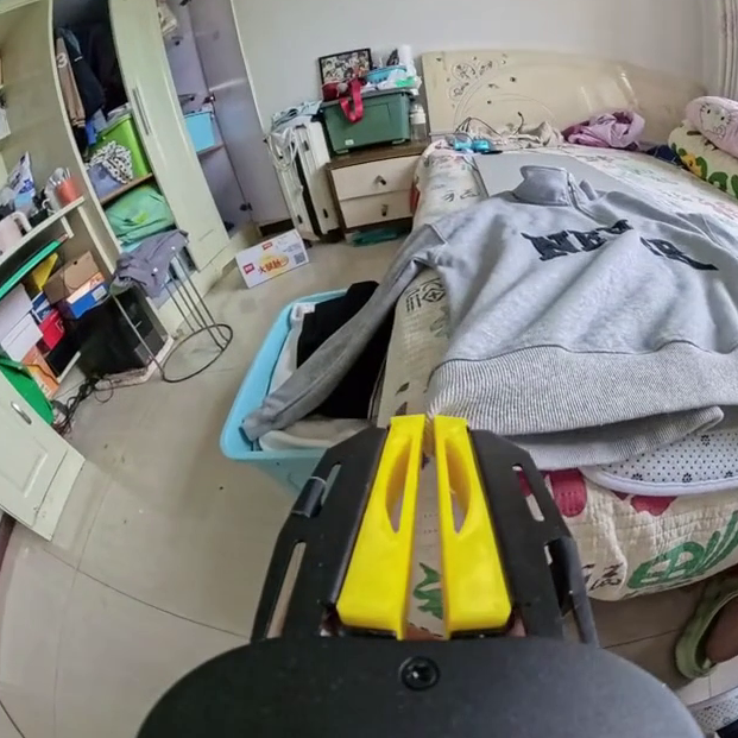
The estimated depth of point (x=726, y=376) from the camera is 18.4 cm.
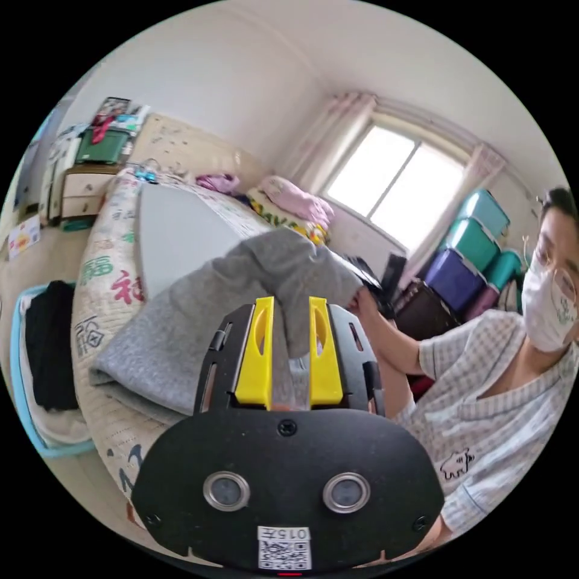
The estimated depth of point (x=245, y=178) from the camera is 200.7 cm.
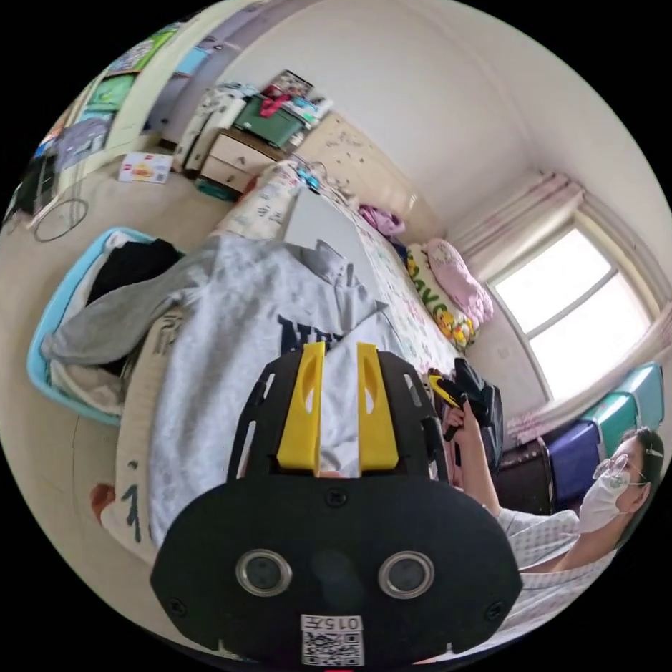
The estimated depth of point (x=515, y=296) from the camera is 162.9 cm.
